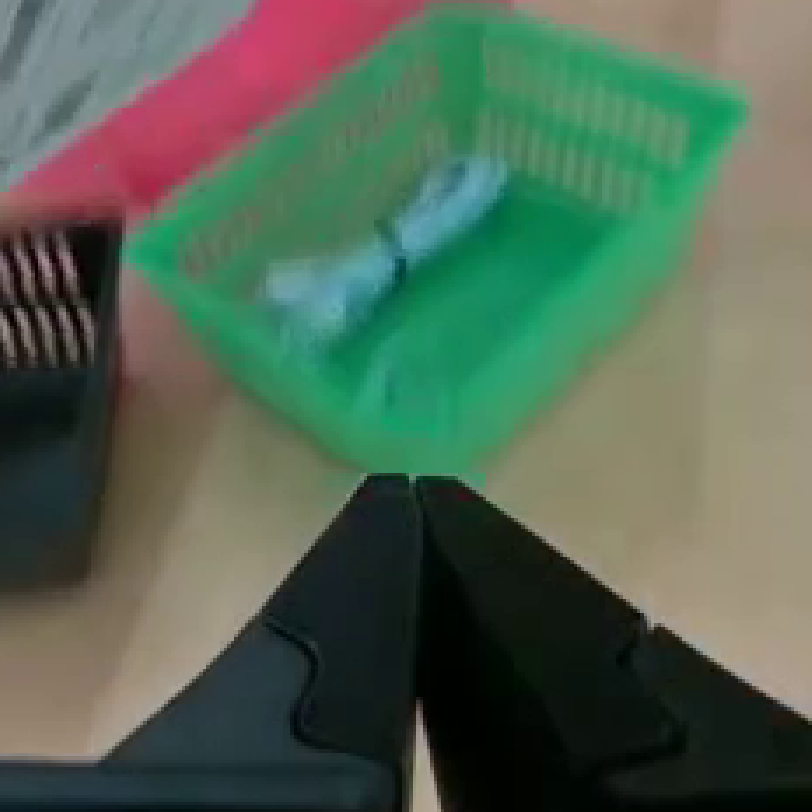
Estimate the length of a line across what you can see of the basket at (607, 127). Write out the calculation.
Actual span ≈ 11.5 cm
Opposite edges: (332, 81), (596, 346)
Apparent span = sqrt((596 - 332)^2 + (346 - 81)^2) = 374 px
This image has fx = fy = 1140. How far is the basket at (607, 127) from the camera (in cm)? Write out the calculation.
Distance from the camera = focal length * actual span / apparent span = 1140 * 11.5 / 374 = 35.1 cm
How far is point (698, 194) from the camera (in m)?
0.323
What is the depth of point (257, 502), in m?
0.323
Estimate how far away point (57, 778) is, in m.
0.035
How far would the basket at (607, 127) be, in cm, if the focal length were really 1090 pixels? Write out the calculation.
Distance from the camera = focal length * actual span / apparent span = 1090 * 11.5 / 374 = 33.5 cm
